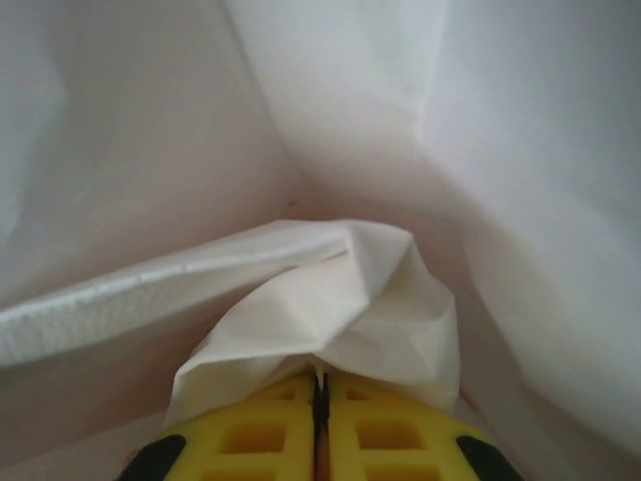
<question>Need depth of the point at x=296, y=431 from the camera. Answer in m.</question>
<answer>0.065 m</answer>
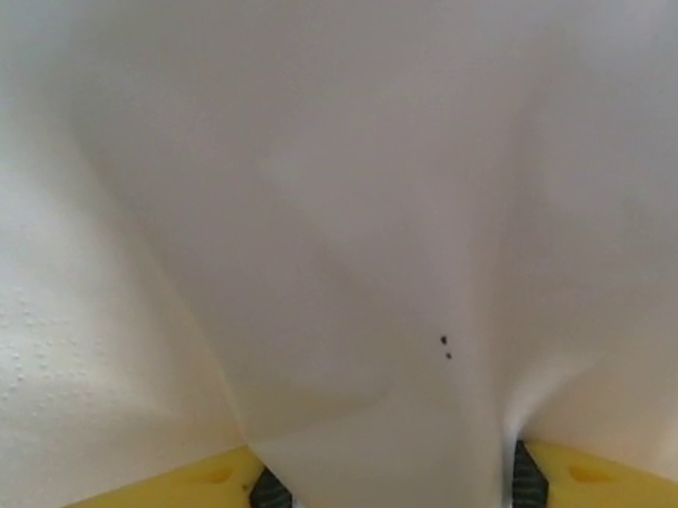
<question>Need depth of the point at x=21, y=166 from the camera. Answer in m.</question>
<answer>0.088 m</answer>
